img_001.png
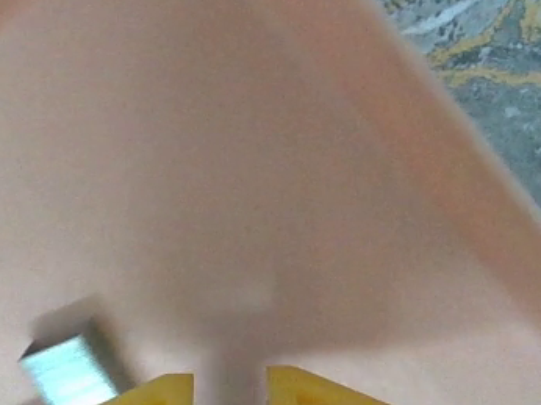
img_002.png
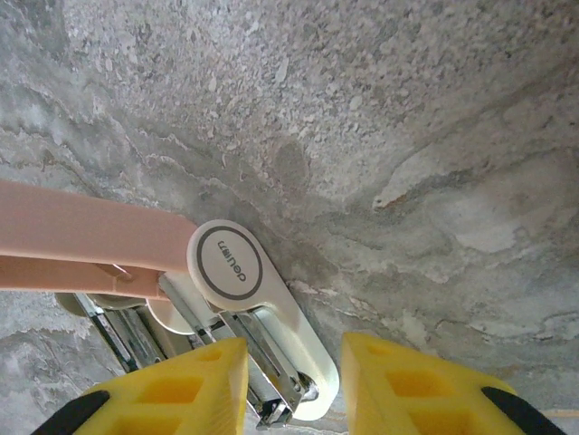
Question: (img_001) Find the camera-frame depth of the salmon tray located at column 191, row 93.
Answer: 0.090 metres

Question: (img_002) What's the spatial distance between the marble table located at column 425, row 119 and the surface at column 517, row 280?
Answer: 0.039 metres

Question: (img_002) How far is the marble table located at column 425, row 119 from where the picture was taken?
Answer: 0.073 metres

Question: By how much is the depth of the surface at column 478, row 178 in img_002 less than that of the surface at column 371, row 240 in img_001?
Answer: 0.027 metres

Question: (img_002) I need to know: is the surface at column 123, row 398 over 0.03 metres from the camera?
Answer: yes

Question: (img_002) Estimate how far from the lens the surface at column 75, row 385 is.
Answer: 0.224 metres

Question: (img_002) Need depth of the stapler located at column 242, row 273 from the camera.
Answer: 0.096 metres

